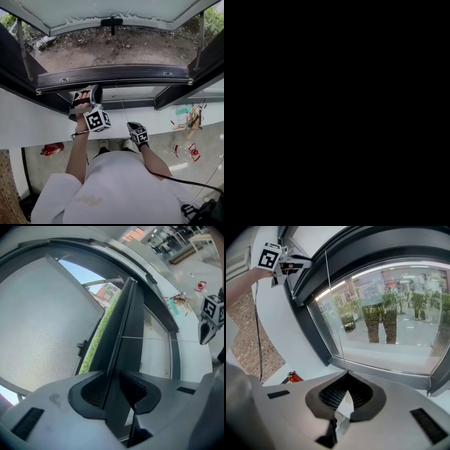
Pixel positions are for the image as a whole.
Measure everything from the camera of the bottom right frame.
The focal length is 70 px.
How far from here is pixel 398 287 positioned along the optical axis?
150 mm

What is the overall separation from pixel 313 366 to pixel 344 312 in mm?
561

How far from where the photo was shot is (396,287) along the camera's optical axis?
15.4 cm

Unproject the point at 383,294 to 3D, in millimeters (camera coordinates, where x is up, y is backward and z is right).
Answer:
(182, -203, 178)

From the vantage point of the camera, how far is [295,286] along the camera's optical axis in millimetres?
315

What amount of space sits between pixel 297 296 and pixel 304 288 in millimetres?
129

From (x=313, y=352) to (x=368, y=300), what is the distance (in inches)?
23.25

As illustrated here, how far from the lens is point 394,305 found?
0.646 ft

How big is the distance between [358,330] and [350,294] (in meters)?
0.214

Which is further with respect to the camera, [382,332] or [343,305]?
[343,305]

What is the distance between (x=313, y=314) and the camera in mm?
545

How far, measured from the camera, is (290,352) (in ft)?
1.553

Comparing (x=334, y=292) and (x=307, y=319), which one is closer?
(x=334, y=292)

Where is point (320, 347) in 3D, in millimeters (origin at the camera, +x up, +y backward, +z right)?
(-89, -627, -169)

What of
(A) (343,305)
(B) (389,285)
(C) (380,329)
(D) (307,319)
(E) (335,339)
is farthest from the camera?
(E) (335,339)

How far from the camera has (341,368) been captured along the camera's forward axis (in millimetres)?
587

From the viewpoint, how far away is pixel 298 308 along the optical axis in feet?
1.540
